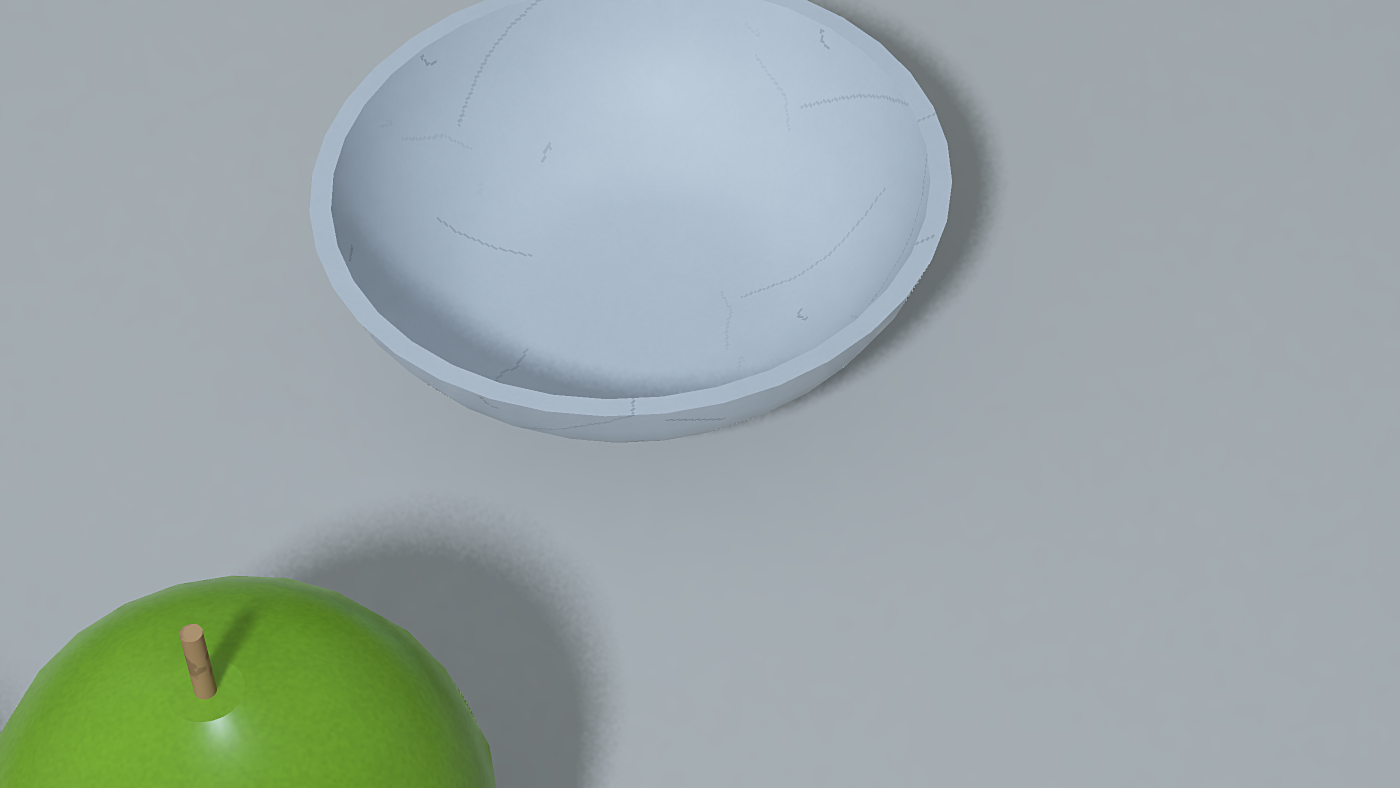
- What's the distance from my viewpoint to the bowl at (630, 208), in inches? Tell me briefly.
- Around 18.2 inches.
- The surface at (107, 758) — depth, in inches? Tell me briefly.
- The surface at (107, 758) sits about 13.3 inches away.
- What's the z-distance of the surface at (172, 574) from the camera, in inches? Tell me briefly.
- Looks like 16.7 inches.
